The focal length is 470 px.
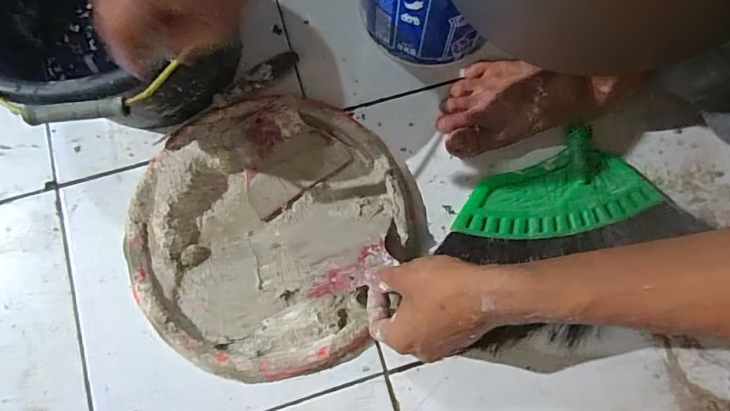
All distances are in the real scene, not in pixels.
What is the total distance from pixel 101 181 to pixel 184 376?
0.239m

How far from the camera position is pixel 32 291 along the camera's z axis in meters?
0.512

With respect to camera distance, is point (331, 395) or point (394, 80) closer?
point (331, 395)

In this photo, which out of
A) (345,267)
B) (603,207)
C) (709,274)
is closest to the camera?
(709,274)

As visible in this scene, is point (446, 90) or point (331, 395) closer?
point (331, 395)

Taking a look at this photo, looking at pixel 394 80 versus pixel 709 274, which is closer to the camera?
pixel 709 274

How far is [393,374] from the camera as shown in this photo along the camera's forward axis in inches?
19.51

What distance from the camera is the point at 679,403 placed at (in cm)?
49.3

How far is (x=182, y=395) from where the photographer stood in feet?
1.604

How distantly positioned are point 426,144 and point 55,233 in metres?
0.430

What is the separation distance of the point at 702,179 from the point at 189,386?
0.625m

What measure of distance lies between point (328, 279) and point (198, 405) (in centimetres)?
19.1

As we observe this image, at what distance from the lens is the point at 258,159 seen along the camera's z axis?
526 mm

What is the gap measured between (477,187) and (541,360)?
0.198m

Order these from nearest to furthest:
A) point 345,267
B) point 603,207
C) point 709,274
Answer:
point 709,274 → point 345,267 → point 603,207

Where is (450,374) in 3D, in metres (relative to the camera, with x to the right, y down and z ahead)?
(0.091, 0.177, 0.496)

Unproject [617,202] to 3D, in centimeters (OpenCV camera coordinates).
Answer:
(28.4, -0.4, 52.3)

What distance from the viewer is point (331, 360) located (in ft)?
1.605

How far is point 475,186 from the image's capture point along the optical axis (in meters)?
0.533

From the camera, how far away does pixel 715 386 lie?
1.661ft

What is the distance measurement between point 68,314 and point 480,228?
0.455 m

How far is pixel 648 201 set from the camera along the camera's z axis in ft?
1.715

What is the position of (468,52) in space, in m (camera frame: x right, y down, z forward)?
(0.124, -0.184, 0.555)
